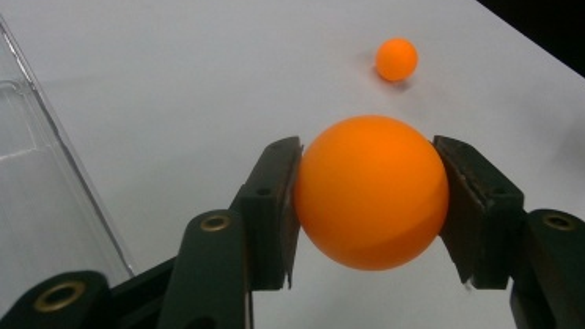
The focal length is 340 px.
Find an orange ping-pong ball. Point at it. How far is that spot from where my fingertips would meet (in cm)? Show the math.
Where the fingertips would meet: at (362, 166), depth: about 11.4 cm
Orange ping-pong ball: at (371, 186), depth: about 6.9 cm
Forward = object depth - fingertip depth = 6.9 - 11.4 = -4.5 cm
Right of the fingertips: about -0.2 cm
Down from the fingertips: about 0.1 cm
Straight-line distance = sqrt(forward^2 + right^2 + down^2) = sqrt((-4.5)^2 + (-0.2)^2 + 0.1^2) = 4.5 cm
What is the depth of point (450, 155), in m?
0.083
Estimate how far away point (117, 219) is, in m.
0.184
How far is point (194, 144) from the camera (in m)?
0.228
